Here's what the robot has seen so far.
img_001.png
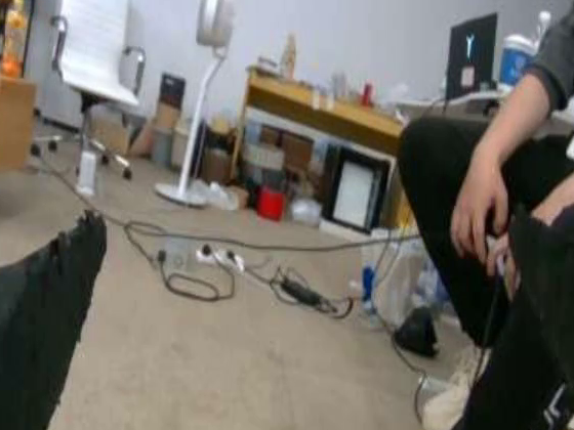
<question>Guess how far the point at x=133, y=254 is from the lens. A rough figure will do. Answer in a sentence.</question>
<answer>The point at x=133, y=254 sits about 193 cm away.</answer>
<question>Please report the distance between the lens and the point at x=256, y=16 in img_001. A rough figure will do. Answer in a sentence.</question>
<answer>That's 475 cm.</answer>
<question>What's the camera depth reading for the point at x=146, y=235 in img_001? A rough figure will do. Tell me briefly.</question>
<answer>Looks like 221 cm.</answer>
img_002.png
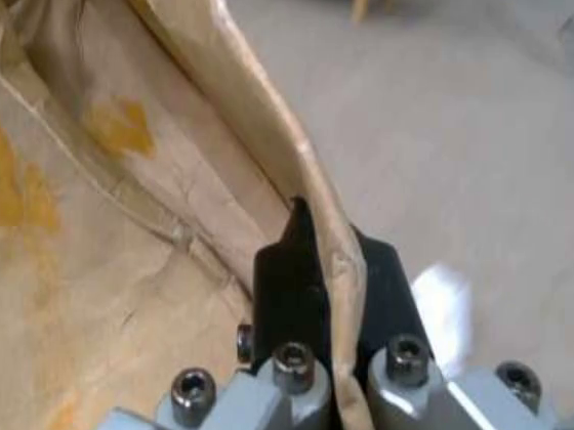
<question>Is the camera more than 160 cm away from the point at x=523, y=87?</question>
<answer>No</answer>
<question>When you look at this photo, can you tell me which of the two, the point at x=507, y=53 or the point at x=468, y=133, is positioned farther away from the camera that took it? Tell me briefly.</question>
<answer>The point at x=507, y=53.</answer>
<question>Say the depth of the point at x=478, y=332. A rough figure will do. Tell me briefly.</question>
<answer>Approximately 58 cm.</answer>
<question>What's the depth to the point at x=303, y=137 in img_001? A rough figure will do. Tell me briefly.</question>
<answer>Estimated at 460 cm.</answer>
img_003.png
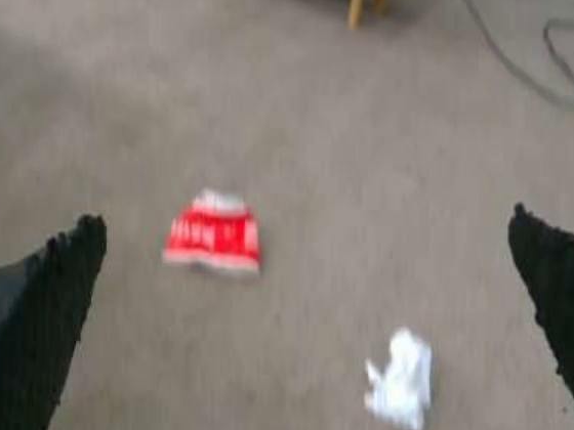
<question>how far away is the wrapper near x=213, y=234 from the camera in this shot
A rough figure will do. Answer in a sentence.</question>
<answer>It's roughly 86 cm from the lens.</answer>
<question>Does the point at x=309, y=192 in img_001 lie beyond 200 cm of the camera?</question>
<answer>Yes</answer>
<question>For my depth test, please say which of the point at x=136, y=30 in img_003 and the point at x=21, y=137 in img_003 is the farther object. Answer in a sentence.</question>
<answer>The point at x=136, y=30 in img_003 is further.</answer>
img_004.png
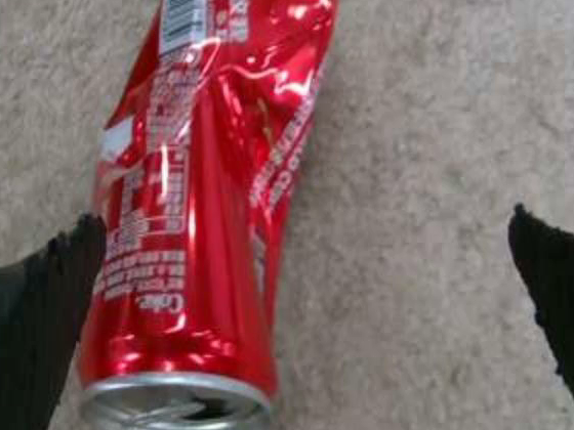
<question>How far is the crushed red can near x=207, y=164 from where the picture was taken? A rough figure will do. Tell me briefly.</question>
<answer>Close to 14 cm.</answer>
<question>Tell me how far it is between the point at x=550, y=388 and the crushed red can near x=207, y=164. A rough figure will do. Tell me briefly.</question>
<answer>About 12 cm.</answer>
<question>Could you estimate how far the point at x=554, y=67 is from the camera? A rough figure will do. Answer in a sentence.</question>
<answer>It's 20 cm away.</answer>
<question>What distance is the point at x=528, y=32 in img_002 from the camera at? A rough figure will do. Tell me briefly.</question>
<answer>Depth: 149 cm.</answer>
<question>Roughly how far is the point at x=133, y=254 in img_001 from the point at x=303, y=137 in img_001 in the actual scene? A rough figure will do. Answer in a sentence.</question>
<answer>The distance is about 284 cm.</answer>
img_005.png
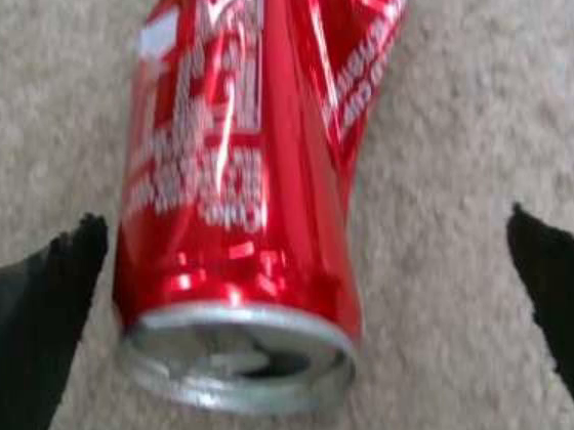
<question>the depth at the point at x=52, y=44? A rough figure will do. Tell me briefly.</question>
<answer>About 17 cm.</answer>
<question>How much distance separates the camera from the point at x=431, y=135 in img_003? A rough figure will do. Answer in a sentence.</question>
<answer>Its depth is about 124 cm.</answer>
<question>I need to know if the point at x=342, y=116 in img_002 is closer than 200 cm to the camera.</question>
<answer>Yes</answer>
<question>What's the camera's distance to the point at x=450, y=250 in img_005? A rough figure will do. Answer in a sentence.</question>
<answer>Its depth is about 15 cm.</answer>
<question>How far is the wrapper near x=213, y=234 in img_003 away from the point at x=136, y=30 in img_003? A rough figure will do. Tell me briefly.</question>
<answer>About 83 cm.</answer>
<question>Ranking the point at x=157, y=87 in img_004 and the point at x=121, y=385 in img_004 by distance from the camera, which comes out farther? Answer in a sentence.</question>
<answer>It's the point at x=157, y=87 in img_004.</answer>
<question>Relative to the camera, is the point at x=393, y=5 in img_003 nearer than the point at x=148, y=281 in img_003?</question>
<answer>No</answer>
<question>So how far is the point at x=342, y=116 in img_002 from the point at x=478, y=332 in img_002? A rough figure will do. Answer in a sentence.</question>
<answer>That's roughly 48 cm.</answer>
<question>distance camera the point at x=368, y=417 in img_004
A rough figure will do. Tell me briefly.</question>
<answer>Depth: 16 cm.</answer>
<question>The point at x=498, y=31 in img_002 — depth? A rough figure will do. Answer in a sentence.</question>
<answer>It's roughly 149 cm from the lens.</answer>
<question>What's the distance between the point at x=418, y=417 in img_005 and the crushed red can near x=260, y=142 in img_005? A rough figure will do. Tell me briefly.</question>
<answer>Close to 7 cm.</answer>
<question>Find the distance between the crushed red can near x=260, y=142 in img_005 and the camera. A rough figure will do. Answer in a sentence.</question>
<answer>Its depth is about 10 cm.</answer>
